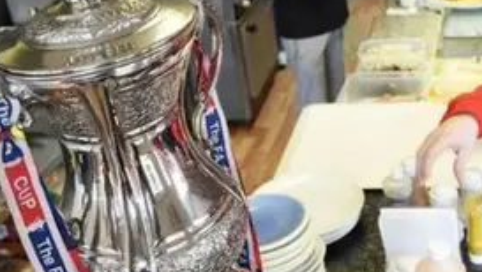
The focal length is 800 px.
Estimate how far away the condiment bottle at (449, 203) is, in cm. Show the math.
Edges: (453, 186), (460, 240)
Physical size ≈ 10.3 cm
Apparent size = √((460 − 453)² + (240 − 186)²) = 54 px
Depth = focal length × physical size / apparent size = 800 × 10.3 / 54 = 152.6 cm
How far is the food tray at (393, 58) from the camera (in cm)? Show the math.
Edges: (357, 55), (429, 57)
Physical size ≈ 21.6 cm
Apparent size = √((429 − 357)² + (57 − 55)²) = 72 px
Depth = focal length × physical size / apparent size = 800 × 21.6 / 72 = 240.0 cm
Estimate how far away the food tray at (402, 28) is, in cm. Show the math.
Edges: (380, 20), (441, 39)
Physical size ≈ 22.4 cm
Apparent size = √((441 − 380)² + (39 − 20)²) = 64 px
Depth = focal length × physical size / apparent size = 800 × 22.4 / 64 = 280.0 cm
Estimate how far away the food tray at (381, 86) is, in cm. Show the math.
Edges: (343, 87), (426, 86)
Physical size ≈ 23.6 cm
Apparent size = √((426 − 343)² + (87 − 86)²) = 83 px
Depth = focal length × physical size / apparent size = 800 × 23.6 / 83 = 227.5 cm
